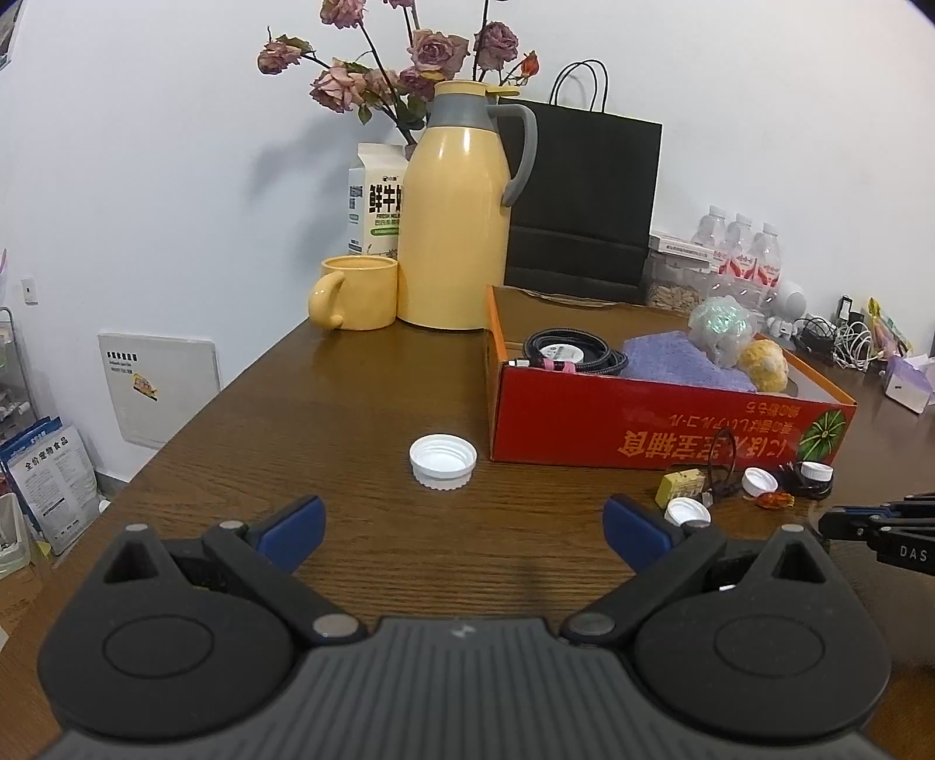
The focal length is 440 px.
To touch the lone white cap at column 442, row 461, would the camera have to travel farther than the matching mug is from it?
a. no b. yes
a.
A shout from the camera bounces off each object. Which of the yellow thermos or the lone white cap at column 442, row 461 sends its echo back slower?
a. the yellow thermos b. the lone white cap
a.
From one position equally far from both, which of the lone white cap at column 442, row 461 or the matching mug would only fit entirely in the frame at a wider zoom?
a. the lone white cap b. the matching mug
b.
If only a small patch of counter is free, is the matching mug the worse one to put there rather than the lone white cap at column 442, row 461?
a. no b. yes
b.
